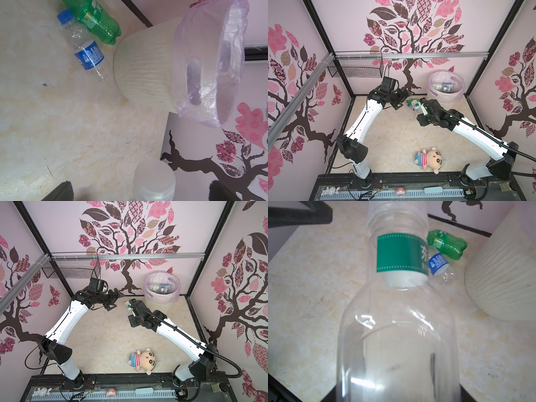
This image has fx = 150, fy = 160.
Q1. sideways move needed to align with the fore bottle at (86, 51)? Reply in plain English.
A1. With respect to the gripper tips, the lateral displacement of the fore bottle at (86, 51) is 11.2 centimeters left.

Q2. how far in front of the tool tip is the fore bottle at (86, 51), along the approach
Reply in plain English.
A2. To be level with the fore bottle at (86, 51), the gripper must still advance 28.0 centimeters.

